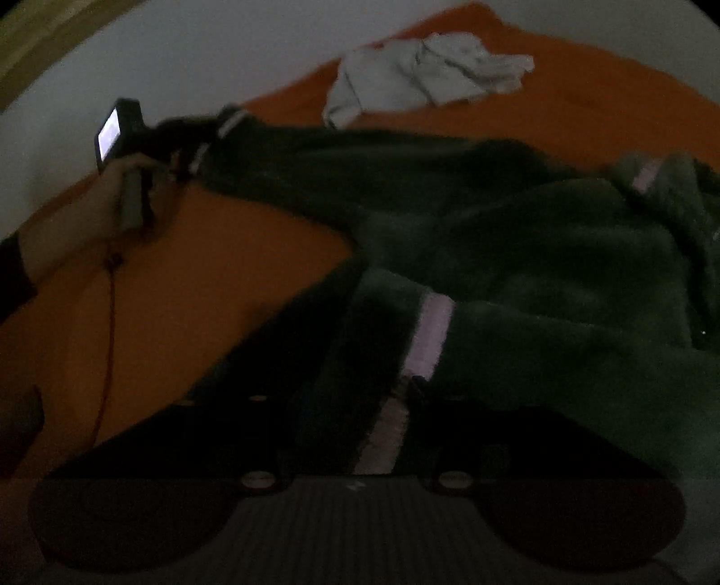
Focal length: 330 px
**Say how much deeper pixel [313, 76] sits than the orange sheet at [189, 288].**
About 0.311 m

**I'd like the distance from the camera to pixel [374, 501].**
About 0.052 m

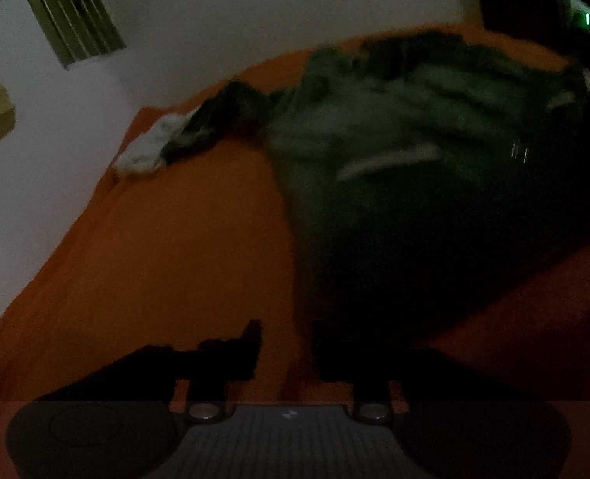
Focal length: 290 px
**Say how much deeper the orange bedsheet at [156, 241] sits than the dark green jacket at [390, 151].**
About 0.085 m

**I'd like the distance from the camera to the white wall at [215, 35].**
About 1.020 m

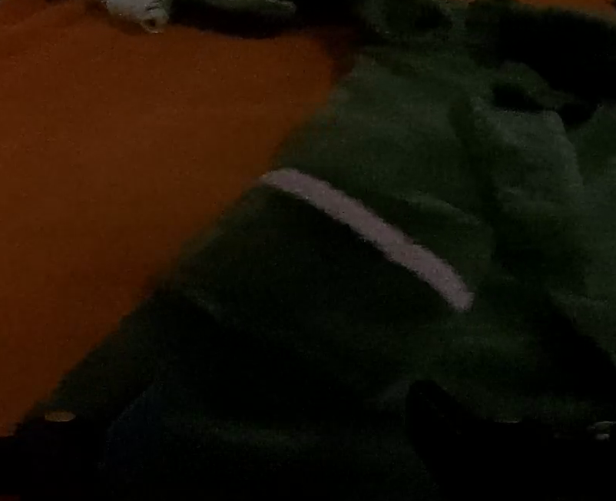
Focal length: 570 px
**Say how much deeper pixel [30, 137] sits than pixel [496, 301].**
About 0.125 m

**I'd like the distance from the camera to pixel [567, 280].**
About 0.256 m

